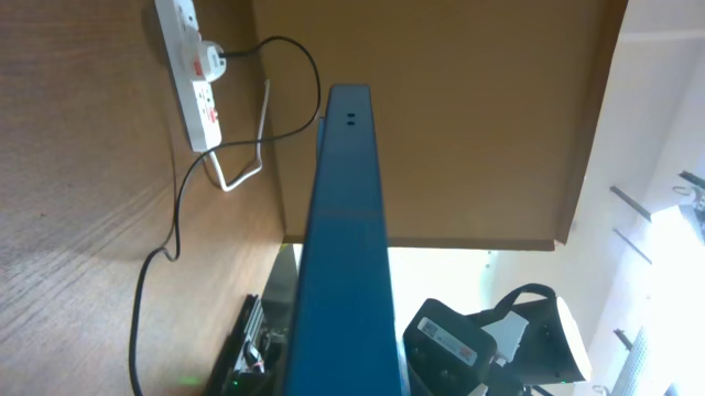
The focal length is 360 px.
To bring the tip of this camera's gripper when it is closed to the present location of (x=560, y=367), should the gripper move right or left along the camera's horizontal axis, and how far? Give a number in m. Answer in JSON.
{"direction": "right", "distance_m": 0.138}

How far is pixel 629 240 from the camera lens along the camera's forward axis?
269.8cm

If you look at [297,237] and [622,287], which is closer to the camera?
[297,237]

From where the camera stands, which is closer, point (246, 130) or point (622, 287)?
point (246, 130)

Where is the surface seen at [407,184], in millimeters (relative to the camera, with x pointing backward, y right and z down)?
(-950, 143, -39)

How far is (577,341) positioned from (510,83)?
697 millimetres

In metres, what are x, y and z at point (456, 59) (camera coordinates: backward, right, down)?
(-0.800, 0.232, -0.312)

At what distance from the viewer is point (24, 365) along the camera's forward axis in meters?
0.270

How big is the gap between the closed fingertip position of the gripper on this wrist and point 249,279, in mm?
694

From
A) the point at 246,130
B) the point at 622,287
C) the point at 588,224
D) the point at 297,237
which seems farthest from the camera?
the point at 622,287

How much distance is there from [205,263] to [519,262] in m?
2.858

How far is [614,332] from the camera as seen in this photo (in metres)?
3.014

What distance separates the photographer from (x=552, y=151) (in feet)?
2.862

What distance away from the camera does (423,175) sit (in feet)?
3.062

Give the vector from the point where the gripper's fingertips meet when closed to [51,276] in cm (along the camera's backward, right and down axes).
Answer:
(-19.6, -24.8, 3.0)

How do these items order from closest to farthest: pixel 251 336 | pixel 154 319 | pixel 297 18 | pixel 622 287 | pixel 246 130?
pixel 154 319 < pixel 251 336 < pixel 246 130 < pixel 297 18 < pixel 622 287

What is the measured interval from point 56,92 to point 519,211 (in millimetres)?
968

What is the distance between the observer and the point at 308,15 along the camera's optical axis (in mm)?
788

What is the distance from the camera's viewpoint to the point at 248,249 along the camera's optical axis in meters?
0.745

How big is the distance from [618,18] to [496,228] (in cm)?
54.6

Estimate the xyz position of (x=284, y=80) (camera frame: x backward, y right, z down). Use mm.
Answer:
(-863, -165, -285)

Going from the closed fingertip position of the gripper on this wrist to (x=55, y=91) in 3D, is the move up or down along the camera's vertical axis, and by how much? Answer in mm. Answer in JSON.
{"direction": "up", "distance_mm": 125}

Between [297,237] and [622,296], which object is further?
[622,296]

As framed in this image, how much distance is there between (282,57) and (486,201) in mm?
632

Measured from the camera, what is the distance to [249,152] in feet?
2.478

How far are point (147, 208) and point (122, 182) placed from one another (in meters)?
0.048

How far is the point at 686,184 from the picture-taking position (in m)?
2.333
